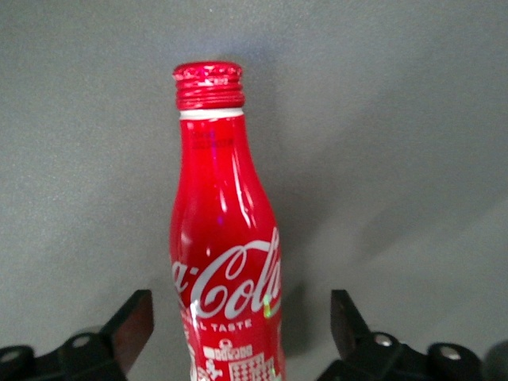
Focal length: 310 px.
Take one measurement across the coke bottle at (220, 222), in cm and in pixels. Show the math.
True size ≈ 4.4 cm
Edge pixels: (171, 224), (275, 220)
Size in pixels = sqrt((275 - 171)^2 + (224 - 220)^2) = 104 px
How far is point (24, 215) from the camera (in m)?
0.160
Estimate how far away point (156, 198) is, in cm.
16.2
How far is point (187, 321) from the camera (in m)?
0.128
